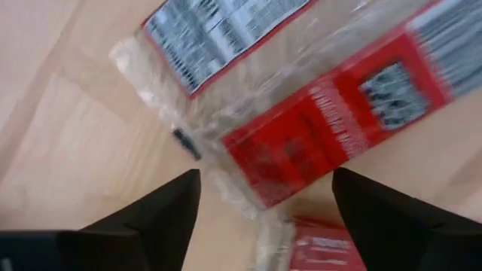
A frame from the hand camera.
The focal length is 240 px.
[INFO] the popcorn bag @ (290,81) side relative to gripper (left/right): right
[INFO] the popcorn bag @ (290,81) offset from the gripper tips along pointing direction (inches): 0.7
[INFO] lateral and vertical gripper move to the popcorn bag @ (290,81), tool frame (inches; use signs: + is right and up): [0.5, 1.6]
